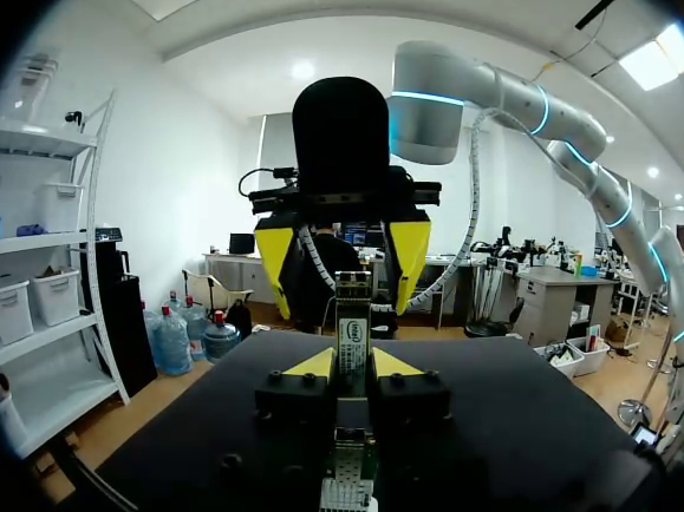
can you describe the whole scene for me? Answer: it's a bright room with white walls, where a robot arm with blue light rings curves in from the right and a black and yellow gripper sits above a dark work surface. white shelves with plastic bins and some big blue water bottles are on the left. desks with screens and assorted equipment line the back of the room.
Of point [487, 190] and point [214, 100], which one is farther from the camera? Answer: Point [487, 190].
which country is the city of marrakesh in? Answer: marrakesh is in morocco.
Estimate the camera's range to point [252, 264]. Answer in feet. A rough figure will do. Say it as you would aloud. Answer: Ten feet.
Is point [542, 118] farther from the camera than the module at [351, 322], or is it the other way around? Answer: Point [542, 118].
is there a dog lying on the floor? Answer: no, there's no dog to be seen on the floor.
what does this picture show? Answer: a fisheye view of a robot workspace, with a black and yellow gripper over a dark table, a small intel-labelled part held upright, and a grey robot arm with glowing blue rings.
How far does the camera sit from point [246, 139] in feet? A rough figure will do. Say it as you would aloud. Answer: Ten feet.
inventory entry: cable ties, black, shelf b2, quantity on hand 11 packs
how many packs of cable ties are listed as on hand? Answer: the entry lists 11 packs on hand.
